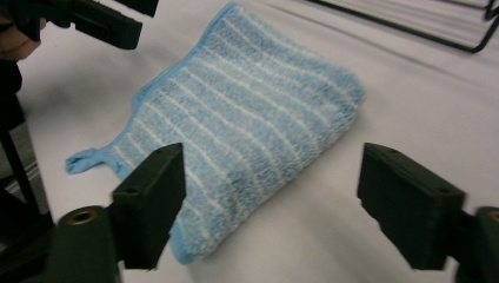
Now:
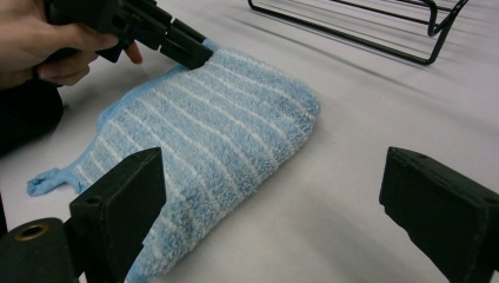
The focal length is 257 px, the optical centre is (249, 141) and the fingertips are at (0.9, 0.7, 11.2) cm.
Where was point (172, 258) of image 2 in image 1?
[218, 239]
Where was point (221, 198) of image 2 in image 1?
[265, 183]
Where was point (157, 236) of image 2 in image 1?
[202, 217]
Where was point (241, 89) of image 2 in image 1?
[282, 74]
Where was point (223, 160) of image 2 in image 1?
[267, 146]
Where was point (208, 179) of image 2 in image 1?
[254, 164]
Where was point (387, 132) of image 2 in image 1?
[429, 121]
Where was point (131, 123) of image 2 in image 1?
[168, 105]
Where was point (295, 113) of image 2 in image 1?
[340, 101]
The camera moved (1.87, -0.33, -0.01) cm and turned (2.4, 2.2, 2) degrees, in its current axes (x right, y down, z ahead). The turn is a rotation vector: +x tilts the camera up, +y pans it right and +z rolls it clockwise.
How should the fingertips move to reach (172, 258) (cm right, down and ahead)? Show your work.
Same point in image 1: (218, 239)
Lens distortion: small
Without the rotation = (218, 239) rotated by (-2.4, -2.2, -2) degrees = (211, 253)
Disparity in x = 211 - 172 = 39 px
Pixels from centre = 211 - 249 = -38 px
Depth = (focal length × move right - pixels from centre × move ahead) / disparity = (257 × 1.87 - (-38) × (-0.01)) / 39 = (480.59 - 0.38) / 39 = 480.21 / 39 = 12.3 cm
Right of the camera = (x - centre x) × depth / focal length = (172 - 249) × 12.3 / 257 = -3.7 cm
Down from the camera = (y - centre y) × depth / focal length = (258 - 141) × 12.3 / 257 = 5.6 cm
Offset = (right, down, depth) - fingertips = (-3.7, 5.6, 12.3) - (0.9, 0.7, 11.2) = (-4.6, 4.9, 1.1) cm
If I closed now, would that point be between the fingertips? no
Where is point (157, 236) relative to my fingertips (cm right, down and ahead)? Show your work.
Same point in image 1: (202, 217)
Lens distortion: small
Without the rotation = (202, 217) rotated by (-2.4, -2.2, -2) degrees = (194, 231)
Disparity in x = 194 - 157 = 37 px
Pixels from centre = 194 - 249 = -55 px
Depth = (focal length × move right - pixels from centre × move ahead) / disparity = (257 × 1.87 - (-55) × (-0.01)) / 37 = (480.59 - 0.55) / 37 = 480.04 / 37 = 13.0 cm
Right of the camera = (x - centre x) × depth / focal length = (157 - 249) × 13.0 / 257 = -4.7 cm
Down from the camera = (y - centre y) × depth / focal length = (236 - 141) × 13.0 / 257 = 4.8 cm
Offset = (right, down, depth) - fingertips = (-4.7, 4.8, 13.0) - (0.9, 0.7, 11.2) = (-5.6, 4.1, 1.8) cm
If I closed now, would that point be between the fingertips? no
